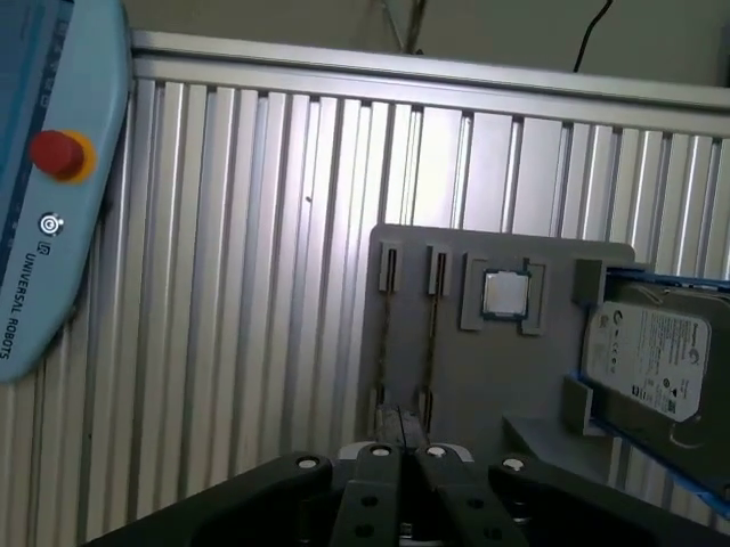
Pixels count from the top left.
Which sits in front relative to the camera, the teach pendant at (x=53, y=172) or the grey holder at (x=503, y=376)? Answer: the teach pendant
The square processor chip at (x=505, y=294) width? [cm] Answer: 3.3 centimetres
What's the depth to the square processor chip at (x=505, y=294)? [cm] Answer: 33.6 centimetres
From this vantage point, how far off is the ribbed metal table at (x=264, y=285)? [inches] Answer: 13.9 inches
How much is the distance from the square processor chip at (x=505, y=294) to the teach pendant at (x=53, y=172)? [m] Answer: 0.325 metres
